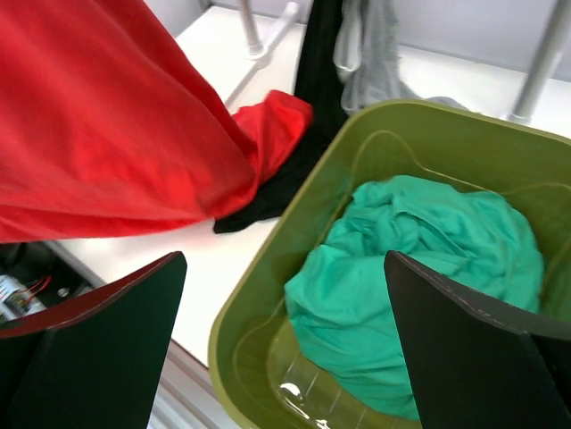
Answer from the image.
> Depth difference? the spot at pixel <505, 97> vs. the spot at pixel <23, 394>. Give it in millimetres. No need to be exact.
Close to 538 mm.
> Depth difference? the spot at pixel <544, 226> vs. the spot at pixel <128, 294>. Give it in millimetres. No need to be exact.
Close to 302 mm.
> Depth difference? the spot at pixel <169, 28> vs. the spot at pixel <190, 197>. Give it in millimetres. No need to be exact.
Close to 498 mm.
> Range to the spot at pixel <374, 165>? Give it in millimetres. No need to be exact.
It's 479 mm away.
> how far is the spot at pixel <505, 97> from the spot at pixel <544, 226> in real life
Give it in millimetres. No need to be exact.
That's roughly 307 mm.
